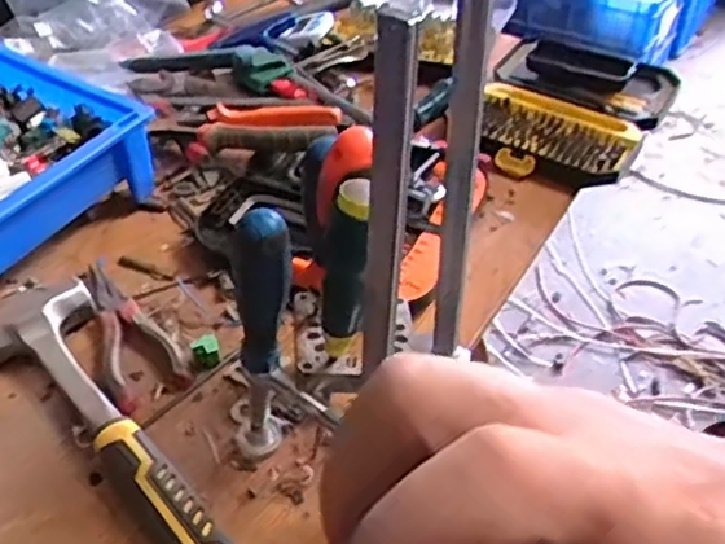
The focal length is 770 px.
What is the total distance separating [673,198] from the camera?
5.535 feet

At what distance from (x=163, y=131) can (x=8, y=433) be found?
0.327 meters

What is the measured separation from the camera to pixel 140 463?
47.3 cm

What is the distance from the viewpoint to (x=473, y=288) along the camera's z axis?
25.21 inches

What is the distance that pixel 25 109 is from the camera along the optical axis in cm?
67.4

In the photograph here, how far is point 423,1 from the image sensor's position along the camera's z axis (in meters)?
2.013

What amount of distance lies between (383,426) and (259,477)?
370mm

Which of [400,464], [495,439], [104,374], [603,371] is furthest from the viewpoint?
[603,371]

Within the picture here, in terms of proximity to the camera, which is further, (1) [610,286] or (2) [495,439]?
(1) [610,286]

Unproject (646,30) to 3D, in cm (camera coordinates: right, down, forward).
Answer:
(67.9, -57.7, 183.4)

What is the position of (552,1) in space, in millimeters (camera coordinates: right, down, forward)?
(483, -688, 1957)

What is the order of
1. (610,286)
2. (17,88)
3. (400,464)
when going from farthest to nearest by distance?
(610,286)
(17,88)
(400,464)

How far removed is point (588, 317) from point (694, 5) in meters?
0.981

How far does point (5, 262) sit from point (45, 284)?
34mm

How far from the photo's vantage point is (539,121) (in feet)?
2.427

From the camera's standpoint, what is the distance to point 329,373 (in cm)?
44.5

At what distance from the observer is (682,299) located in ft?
4.761

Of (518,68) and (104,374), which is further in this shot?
(518,68)

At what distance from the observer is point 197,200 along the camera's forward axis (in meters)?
0.694

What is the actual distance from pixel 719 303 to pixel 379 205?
126.8 cm

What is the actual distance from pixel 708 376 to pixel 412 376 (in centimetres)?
135.2

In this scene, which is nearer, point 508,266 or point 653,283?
point 508,266

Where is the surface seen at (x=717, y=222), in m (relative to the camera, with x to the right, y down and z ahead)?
(0.748, -0.105, 1.616)
